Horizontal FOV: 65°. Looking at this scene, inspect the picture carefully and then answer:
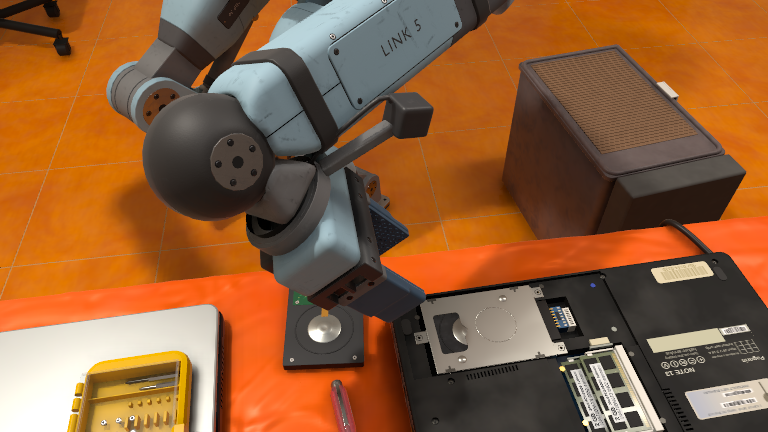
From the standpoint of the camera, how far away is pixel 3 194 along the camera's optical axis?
1.749 metres

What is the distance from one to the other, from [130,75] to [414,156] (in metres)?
0.854

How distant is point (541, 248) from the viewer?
0.607 meters

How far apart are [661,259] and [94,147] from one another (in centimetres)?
177.9

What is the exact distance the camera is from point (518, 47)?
2256 millimetres

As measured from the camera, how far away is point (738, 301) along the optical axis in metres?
0.526

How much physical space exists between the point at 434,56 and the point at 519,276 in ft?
0.823

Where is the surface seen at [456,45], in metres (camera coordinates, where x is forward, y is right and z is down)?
(2.272, 0.275, -0.648)

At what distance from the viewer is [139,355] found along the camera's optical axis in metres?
0.487

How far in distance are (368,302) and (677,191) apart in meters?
0.952

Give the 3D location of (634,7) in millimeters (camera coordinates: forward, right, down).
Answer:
(2452, 1027, -855)

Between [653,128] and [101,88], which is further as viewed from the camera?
[101,88]

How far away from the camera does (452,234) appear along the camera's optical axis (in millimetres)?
1618

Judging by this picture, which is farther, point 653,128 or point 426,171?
point 426,171

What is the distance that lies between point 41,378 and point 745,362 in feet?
1.886

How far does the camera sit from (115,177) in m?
1.793

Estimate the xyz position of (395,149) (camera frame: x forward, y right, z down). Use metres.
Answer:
(1.863, 0.036, -0.207)

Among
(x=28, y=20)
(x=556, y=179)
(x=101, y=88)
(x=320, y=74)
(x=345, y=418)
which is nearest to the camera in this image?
(x=320, y=74)

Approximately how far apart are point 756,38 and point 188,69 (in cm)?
210.9

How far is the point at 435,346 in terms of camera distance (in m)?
0.501

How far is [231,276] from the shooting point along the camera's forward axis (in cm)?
58.8

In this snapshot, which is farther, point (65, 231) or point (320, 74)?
point (65, 231)

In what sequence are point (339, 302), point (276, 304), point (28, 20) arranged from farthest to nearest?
1. point (28, 20)
2. point (276, 304)
3. point (339, 302)
